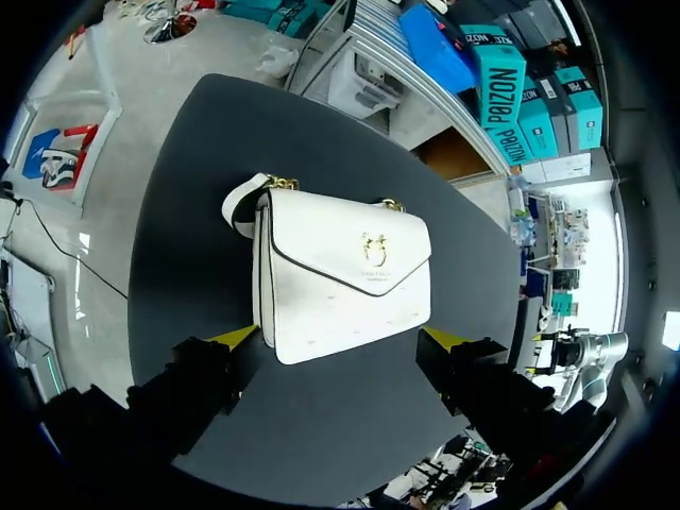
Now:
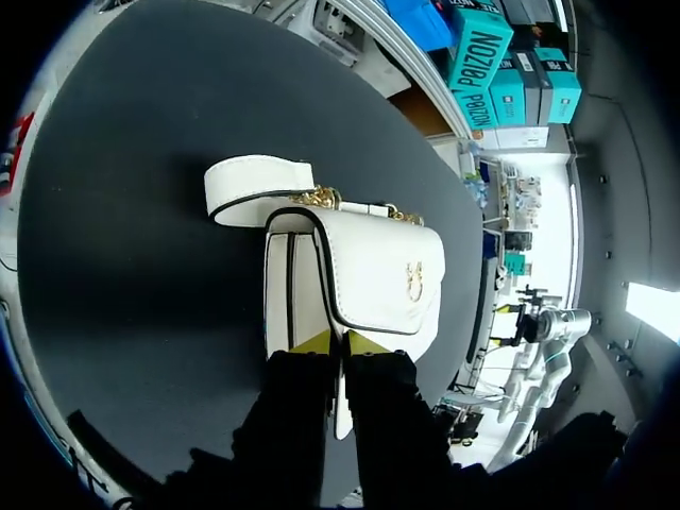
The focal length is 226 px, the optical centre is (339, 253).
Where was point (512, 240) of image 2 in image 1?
[561, 279]
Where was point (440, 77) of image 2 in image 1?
[471, 116]
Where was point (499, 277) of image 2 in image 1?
[543, 318]
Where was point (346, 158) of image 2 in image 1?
hidden
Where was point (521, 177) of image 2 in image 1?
[568, 211]
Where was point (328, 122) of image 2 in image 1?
[356, 178]
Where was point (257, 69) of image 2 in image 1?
[304, 141]
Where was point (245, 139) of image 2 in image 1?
hidden
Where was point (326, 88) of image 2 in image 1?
[355, 151]
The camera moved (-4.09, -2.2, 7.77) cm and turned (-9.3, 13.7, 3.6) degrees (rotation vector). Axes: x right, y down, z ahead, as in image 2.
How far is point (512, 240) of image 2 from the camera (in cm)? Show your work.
In image 1: (561, 279)
Lens distortion: too large to triangulate
Estimated depth: about 402.4 cm
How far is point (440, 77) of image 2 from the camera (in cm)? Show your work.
In image 1: (471, 116)
Lens distortion: too large to triangulate
Estimated depth: about 51.5 cm
